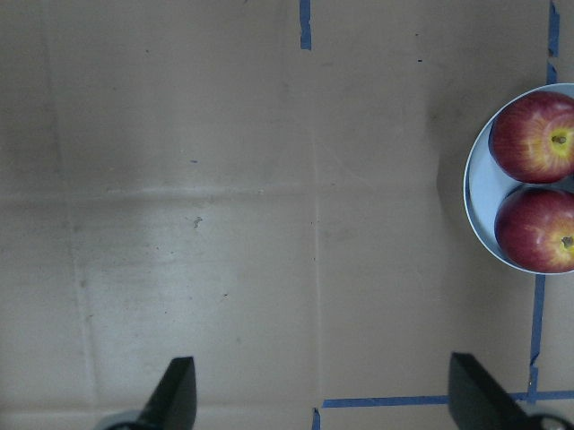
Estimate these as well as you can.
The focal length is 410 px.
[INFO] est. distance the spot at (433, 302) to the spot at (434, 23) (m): 0.276
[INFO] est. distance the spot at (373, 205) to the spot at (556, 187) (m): 0.172
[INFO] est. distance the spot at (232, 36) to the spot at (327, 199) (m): 0.181
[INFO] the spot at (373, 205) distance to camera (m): 0.417
